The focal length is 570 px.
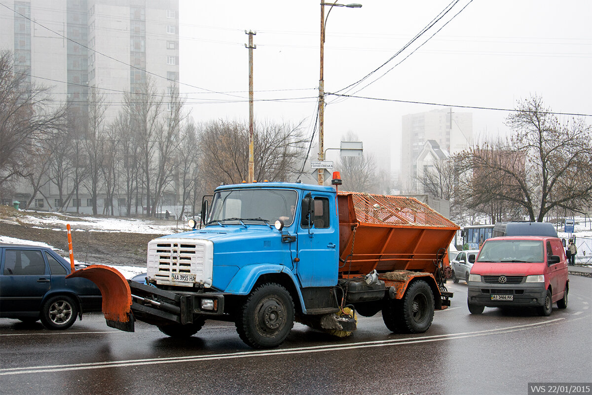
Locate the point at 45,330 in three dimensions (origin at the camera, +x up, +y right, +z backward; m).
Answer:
(-2.35, -4.43, -10.15)

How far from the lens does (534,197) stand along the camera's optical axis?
4450cm

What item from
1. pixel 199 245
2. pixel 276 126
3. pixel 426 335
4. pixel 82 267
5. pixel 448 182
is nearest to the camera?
pixel 199 245

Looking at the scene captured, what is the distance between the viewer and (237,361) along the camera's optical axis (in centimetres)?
738

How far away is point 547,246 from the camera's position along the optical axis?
13969mm

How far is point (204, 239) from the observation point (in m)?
7.83

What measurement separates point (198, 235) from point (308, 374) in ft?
8.69

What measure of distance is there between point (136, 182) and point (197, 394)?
67107 millimetres

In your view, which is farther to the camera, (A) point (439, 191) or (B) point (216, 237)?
(A) point (439, 191)

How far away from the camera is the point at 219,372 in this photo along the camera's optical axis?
22.1 feet

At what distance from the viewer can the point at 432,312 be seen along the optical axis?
10.9 meters

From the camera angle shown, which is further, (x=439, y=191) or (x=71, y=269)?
(x=439, y=191)

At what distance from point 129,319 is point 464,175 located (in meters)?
41.3

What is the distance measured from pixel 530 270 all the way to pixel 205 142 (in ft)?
112

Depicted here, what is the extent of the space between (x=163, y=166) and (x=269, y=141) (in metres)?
41.2

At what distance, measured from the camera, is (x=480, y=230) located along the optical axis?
43.4 meters

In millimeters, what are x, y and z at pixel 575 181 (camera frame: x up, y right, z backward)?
(1060, 19104, -39219)

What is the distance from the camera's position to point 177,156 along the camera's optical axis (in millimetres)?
77625

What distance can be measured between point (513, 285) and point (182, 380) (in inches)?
363

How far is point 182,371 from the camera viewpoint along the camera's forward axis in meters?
6.72

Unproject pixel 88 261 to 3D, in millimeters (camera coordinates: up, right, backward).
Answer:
(-2461, -7948, -21969)

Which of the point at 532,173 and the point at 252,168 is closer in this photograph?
the point at 252,168

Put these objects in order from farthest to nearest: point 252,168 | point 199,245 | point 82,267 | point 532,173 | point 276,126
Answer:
point 532,173, point 276,126, point 252,168, point 82,267, point 199,245
